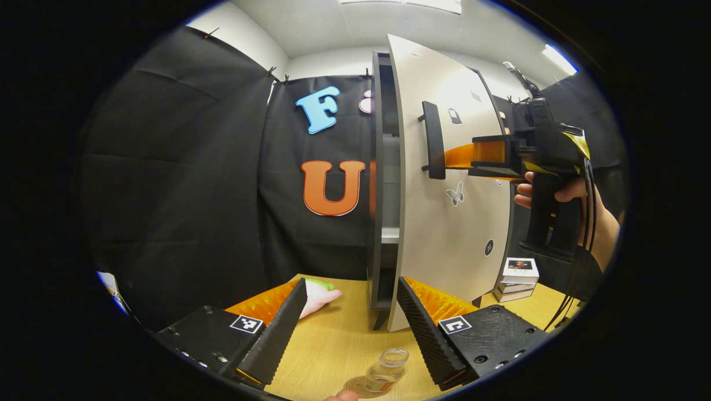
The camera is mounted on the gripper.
(1) Is it the case that the point at (250, 93) is closer to the camera than the dark cabinet at pixel (375, 180)?
Solution: no
(2) Is the point at (281, 88) nearer the camera than the point at (370, 331) is?
Solution: no
(3) Would you say the point at (379, 162) lies more than 0.7 meters from where the camera is?
Solution: no
(4) Report the depth value at the point at (321, 142). [m]
Solution: About 0.840 meters.
(5) Please report the distance between the lens and the point at (326, 177). [m]
Solution: About 0.821 meters from the camera.
(6) i need the depth for the point at (242, 178)
[m]
Solution: Estimated at 0.712 meters.
